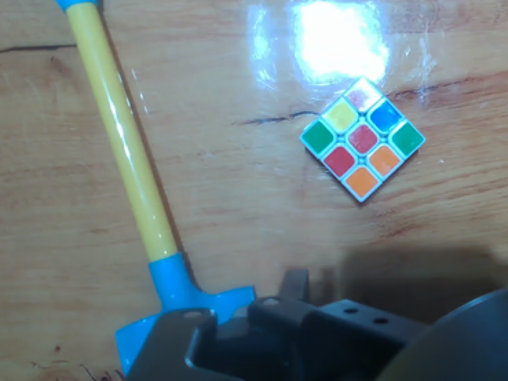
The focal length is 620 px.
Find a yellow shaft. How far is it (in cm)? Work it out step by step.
Position in the image: (114, 106)
Opposite edges: (80, 3), (164, 255)
Size in pixels = sqrt((164 - 80)**2 + (255 - 3)**2) = 266 px
True size ~ 17.2 cm
Distance = focal length * true size / size in pixels = 620 * 17.2 / 266 = 40.1 cm
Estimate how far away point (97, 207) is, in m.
0.430
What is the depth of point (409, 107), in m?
0.428
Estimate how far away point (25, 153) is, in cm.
43.0
